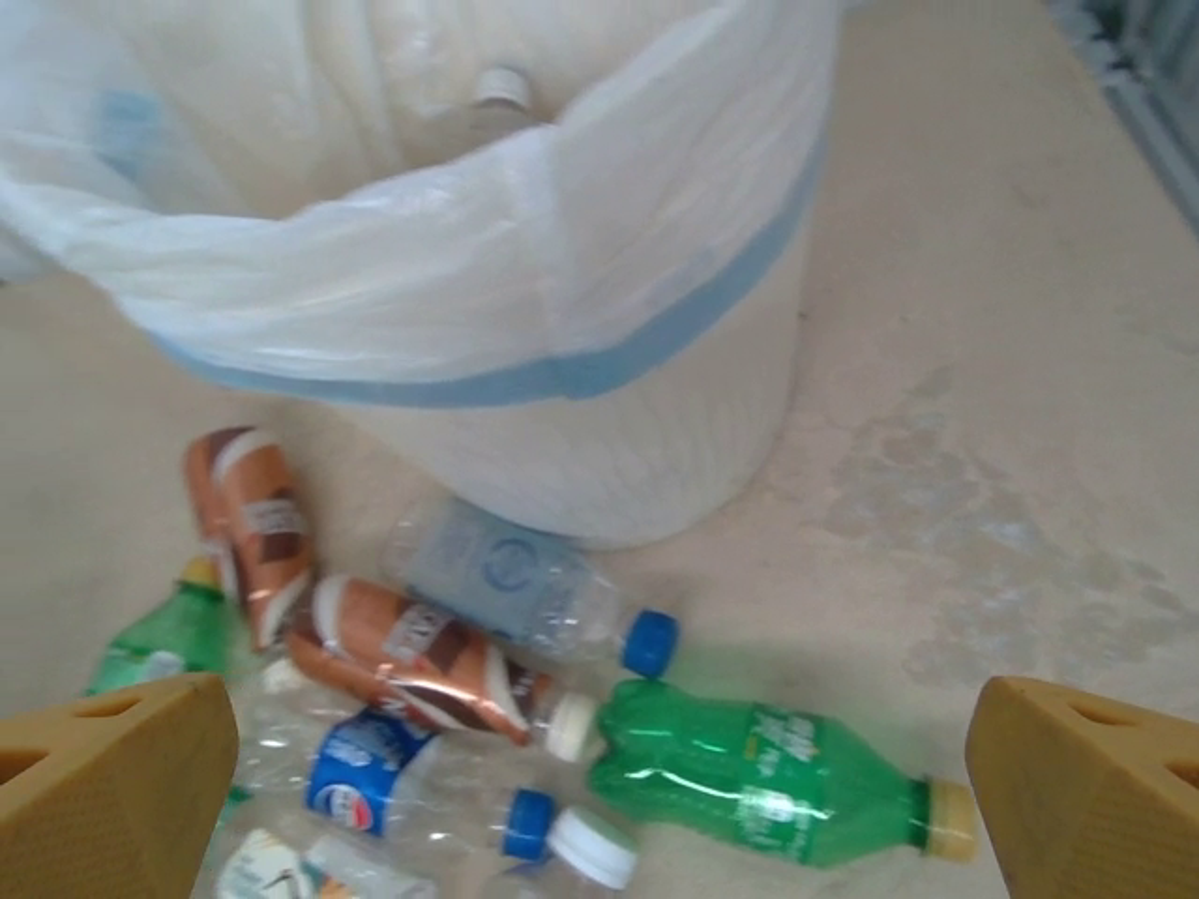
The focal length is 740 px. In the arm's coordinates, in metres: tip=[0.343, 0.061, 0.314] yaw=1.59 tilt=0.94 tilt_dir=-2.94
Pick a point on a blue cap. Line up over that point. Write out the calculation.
Blue cap: at (651, 641)
Where the gripper would land: (741, 776)
Offset right in the picture ≈ -0.040 m
Offset up in the picture ≈ 0.060 m
Picture right, in the arm's axes = (cos(yaw), sin(yaw)) = (cos(1.59), sin(1.59)) = (-0.019, 1.000)
Picture up, in the arm's axes = (-sin(yaw), cos(yaw)) = (-1.000, -0.019)
Move = offset right · picture right + offset up · picture up = -0.040 · (-0.019, 1.000) + 0.060 · (-1.000, -0.019) = (-0.059, -0.041) m
Goal = tip + move = (0.343, 0.061) + (-0.059, -0.041) = (0.284, 0.020) m
Length of the move = √((-0.059)² + (-0.041)²) = 0.072 m
Lined up to begin with (within 0.02 m)? 0.072 ≥ 0.02, so no
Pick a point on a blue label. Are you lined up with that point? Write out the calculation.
Blue label: at (360, 763)
Where the gripper would land: (741, 776)
Offset right in the picture ≈ -0.175 m
Offset up in the picture ≈ 0.005 m
Picture right, in the arm's axes = (cos(yaw), sin(yaw)) = (cos(1.59), sin(1.59)) = (-0.019, 1.000)
Picture up, in the arm's axes = (-sin(yaw), cos(yaw)) = (-1.000, -0.019)
Move = offset right · picture right + offset up · picture up = -0.175 · (-0.019, 1.000) + 0.005 · (-1.000, -0.019) = (-0.002, -0.175) m
Goal = tip + move = (0.343, 0.061) + (-0.002, -0.175) = (0.341, -0.114) m
Length of the move = √((-0.002)² + (-0.175)²) = 0.175 m
Lined up (within 0.02 m)? 0.175 ≥ 0.02, so no
